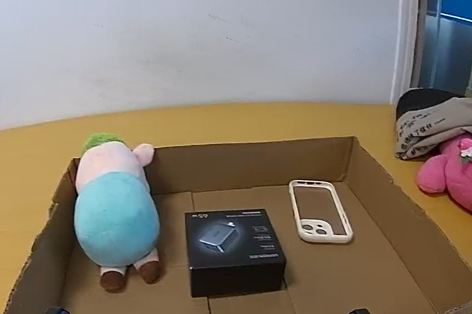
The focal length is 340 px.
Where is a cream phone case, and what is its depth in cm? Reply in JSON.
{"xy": [320, 211], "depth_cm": 47.2}
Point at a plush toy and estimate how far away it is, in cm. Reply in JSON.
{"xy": [115, 213], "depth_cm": 35.9}
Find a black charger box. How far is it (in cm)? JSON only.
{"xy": [236, 252], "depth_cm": 35.9}
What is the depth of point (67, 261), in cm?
40.5
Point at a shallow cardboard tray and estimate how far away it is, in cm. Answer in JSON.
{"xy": [397, 219], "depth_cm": 39.9}
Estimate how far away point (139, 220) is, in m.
0.370
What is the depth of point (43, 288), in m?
0.324
